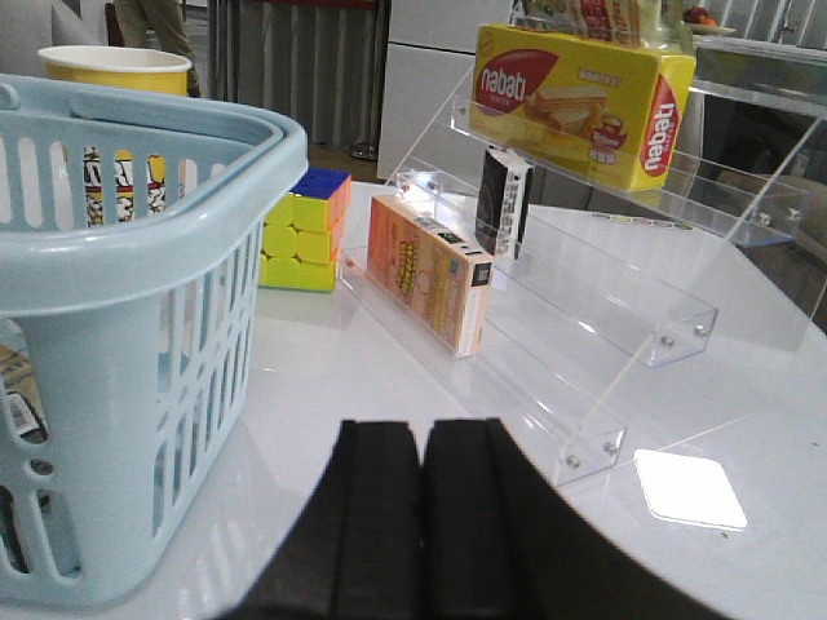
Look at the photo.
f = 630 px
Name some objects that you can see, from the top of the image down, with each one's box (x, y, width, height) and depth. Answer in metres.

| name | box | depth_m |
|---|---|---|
| yellow nabati box | [470, 25, 225, 166] | 0.446 |
| yellow cup | [39, 45, 152, 51] | 0.508 |
| light blue plastic basket | [0, 75, 306, 531] | 0.212 |
| colorful puzzle cube | [260, 168, 91, 123] | 0.549 |
| orange cardboard box | [367, 196, 125, 160] | 0.487 |
| white square sticker | [634, 450, 113, 80] | 0.394 |

